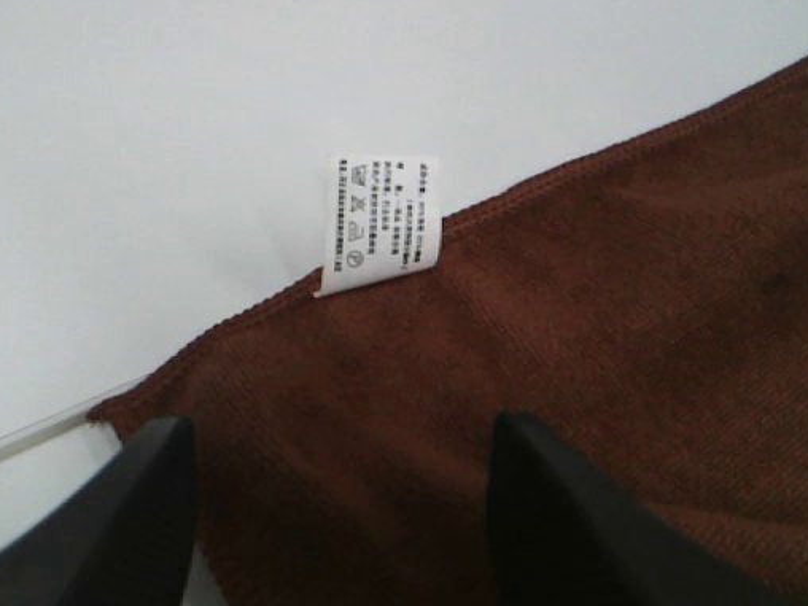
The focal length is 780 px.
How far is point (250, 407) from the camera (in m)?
0.175
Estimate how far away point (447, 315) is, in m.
0.192
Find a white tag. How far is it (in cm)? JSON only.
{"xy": [392, 248], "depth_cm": 20.0}
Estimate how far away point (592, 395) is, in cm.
17.9
